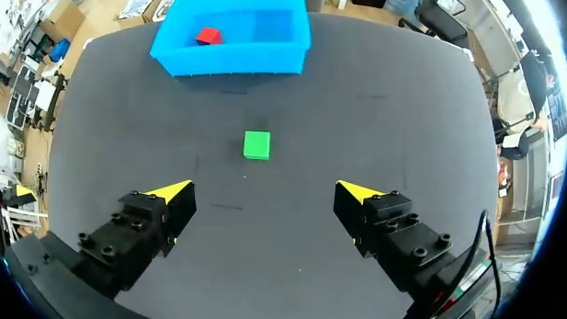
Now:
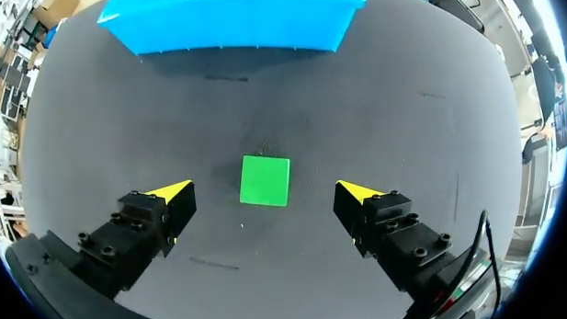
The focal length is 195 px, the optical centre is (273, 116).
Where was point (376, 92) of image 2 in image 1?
[325, 98]
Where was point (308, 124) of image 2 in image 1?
[281, 117]
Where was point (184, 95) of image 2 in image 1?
[209, 102]
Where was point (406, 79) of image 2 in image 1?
[350, 88]
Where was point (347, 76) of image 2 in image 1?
[307, 89]
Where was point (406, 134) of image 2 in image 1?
[347, 123]
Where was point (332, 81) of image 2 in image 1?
[296, 92]
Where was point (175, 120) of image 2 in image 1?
[204, 117]
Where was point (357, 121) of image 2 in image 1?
[311, 115]
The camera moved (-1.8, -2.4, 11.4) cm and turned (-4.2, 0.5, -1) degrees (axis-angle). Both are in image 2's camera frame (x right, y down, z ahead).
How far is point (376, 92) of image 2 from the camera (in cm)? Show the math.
In image 1: (325, 98)
Lens distortion: too large to triangulate
Depth ~ 15.5 cm
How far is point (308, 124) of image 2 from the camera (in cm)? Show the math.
In image 1: (281, 117)
Lens distortion: small
With the camera's turn undone = (281, 117) rotated by (4.2, -0.5, 1) degrees = (279, 103)
Parallax in x = 279 - 308 = -29 px
Pixels from centre = 279 - 273 = 6 px
Depth = (focal length * move right - pixels from centre * move ahead) / parallax = (195 * (-1.8) - 6 * 11.4) / (-29) = (-351 - 68.4) / (-29) = -419.4 / (-29) = 14.5 cm
